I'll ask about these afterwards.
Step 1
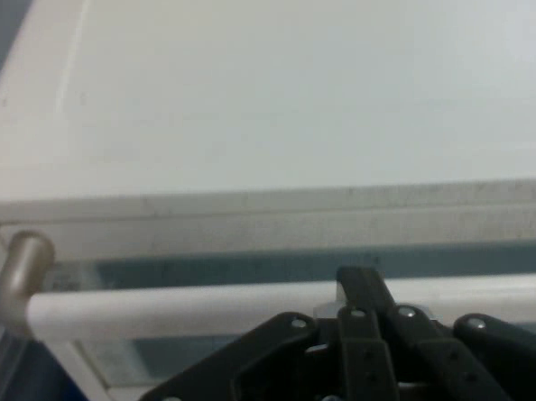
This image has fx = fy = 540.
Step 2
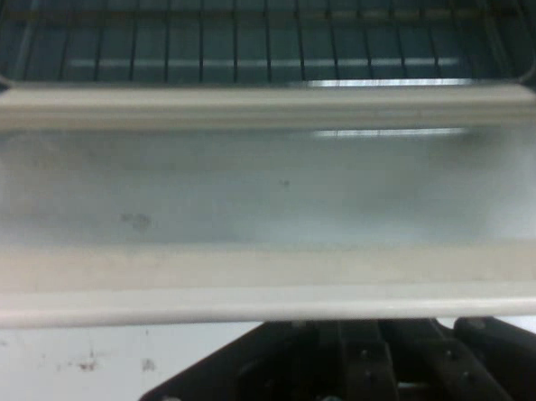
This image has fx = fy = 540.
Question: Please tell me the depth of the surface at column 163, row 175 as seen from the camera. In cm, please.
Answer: 36.6

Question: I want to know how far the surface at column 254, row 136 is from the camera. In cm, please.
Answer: 37.8

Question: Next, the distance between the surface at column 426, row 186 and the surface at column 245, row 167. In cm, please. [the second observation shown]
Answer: 12.1

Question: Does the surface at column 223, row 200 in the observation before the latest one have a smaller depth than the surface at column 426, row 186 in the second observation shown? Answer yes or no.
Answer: yes

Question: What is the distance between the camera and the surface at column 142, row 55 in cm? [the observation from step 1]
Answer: 31.2

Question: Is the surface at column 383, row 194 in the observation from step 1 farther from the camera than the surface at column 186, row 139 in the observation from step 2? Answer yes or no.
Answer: no

